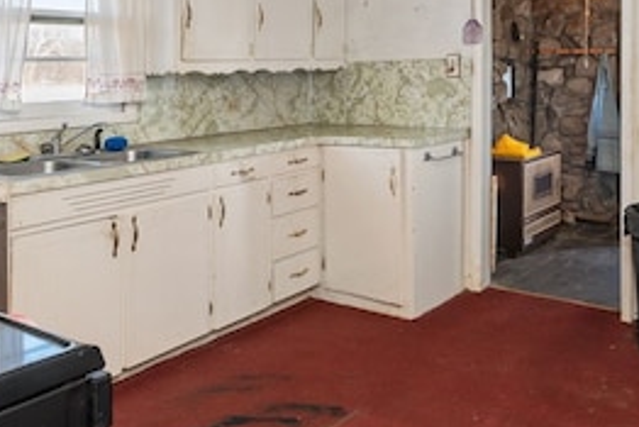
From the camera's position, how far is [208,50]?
3658mm

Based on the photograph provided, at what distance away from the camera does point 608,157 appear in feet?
17.2

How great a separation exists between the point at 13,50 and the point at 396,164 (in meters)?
1.86

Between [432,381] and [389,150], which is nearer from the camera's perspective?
[432,381]

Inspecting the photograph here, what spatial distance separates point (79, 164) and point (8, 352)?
89.7 inches

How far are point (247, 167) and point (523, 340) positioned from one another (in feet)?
5.14

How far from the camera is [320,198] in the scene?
3.96 metres

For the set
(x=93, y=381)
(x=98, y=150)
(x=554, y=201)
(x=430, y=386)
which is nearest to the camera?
(x=93, y=381)

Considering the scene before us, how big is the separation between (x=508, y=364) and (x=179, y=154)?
1.76 metres

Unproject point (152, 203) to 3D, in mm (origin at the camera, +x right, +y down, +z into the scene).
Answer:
(-697, -60, 3111)

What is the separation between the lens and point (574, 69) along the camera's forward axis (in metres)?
5.59

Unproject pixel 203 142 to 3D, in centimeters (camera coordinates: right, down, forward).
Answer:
(-60, -40, 382)

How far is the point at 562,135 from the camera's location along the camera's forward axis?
5.71 m

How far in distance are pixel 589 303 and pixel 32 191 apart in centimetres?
281

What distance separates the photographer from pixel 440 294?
12.8 ft

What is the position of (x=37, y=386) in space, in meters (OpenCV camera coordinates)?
(-0.35, 0.21, 0.96)

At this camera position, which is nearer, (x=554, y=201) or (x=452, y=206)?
(x=452, y=206)

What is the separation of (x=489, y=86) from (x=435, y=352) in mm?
1567

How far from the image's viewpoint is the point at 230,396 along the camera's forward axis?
2936mm

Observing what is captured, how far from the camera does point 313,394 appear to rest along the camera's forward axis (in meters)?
2.93

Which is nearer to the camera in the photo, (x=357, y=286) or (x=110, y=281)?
(x=110, y=281)

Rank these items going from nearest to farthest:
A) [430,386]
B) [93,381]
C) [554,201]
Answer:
[93,381], [430,386], [554,201]

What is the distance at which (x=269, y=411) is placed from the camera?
110 inches
